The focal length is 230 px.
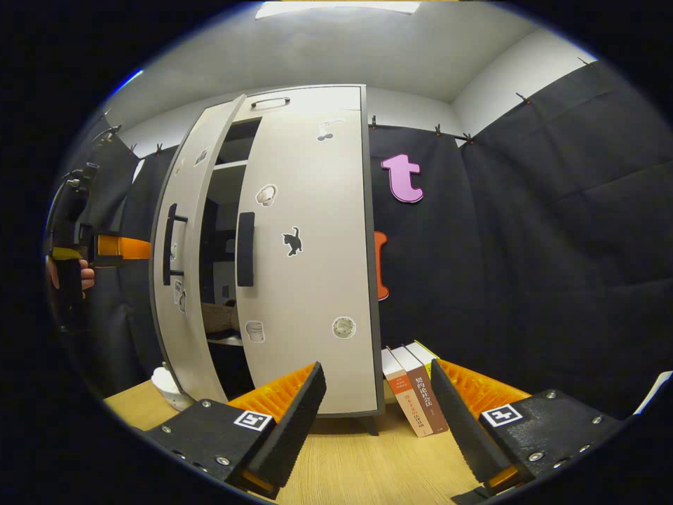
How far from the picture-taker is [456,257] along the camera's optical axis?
830 mm

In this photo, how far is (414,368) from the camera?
360 millimetres

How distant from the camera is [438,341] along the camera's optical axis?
2.545 feet

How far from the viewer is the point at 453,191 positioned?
0.884 meters

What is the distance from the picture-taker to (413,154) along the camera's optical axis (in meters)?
0.938

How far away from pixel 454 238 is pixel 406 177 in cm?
37.2

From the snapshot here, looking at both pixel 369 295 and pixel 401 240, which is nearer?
pixel 369 295

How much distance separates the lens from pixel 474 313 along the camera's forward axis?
775mm

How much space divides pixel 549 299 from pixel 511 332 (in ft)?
0.775

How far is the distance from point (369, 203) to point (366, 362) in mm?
344

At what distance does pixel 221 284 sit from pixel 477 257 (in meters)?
1.024

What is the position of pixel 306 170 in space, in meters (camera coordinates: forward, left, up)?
(0.422, 0.065, 0.187)

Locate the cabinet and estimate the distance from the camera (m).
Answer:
(302, 98), 0.477 m

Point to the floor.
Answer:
[358, 470]

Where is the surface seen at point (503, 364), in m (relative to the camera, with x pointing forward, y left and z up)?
(0.612, -0.659, -0.527)

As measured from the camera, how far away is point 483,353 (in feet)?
2.418

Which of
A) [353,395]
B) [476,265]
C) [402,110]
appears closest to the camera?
[353,395]

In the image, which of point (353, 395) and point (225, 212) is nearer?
point (353, 395)

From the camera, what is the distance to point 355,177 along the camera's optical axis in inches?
16.61
